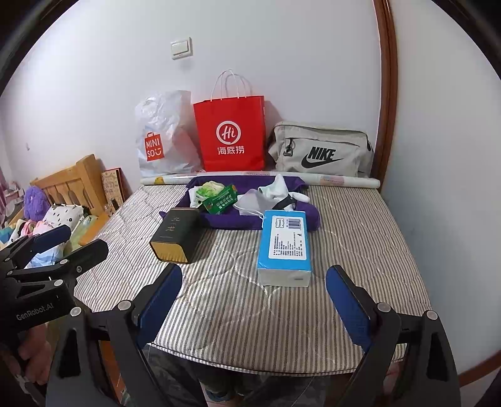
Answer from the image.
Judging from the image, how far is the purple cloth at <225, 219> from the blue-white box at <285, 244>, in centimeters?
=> approx 16.8cm
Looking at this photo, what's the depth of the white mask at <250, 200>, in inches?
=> It's 19.4in away.
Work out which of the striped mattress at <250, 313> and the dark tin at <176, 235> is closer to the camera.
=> Pretty sure it's the striped mattress.
